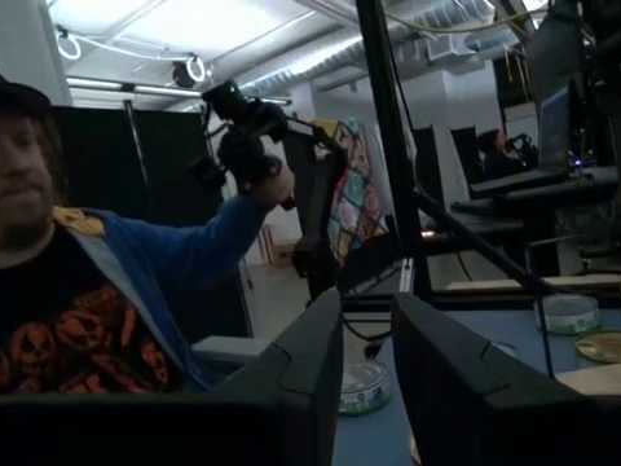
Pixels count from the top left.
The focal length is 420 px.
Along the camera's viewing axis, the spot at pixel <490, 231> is 116 centimetres out.
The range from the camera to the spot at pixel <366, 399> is 49 centimetres.
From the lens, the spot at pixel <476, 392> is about 6 centimetres away.
